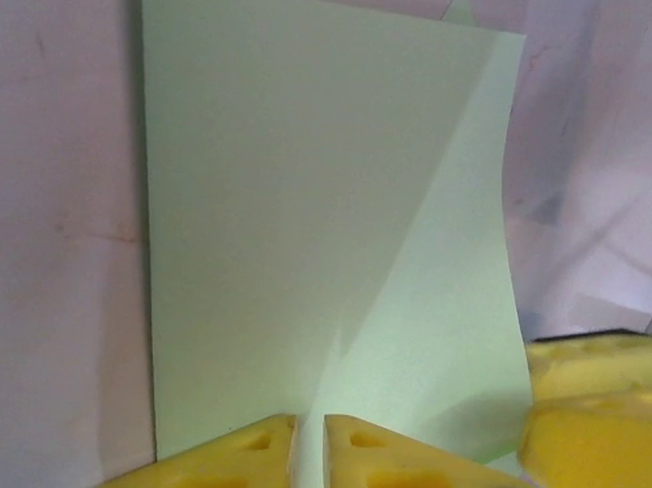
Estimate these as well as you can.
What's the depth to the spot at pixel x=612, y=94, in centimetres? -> 20.5
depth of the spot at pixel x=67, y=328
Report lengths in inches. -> 2.2
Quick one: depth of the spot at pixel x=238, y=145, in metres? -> 0.070
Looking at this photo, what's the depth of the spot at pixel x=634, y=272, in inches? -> 14.2
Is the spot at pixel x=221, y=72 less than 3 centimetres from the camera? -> no
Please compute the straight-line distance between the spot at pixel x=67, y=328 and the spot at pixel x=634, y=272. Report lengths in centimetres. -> 38.9
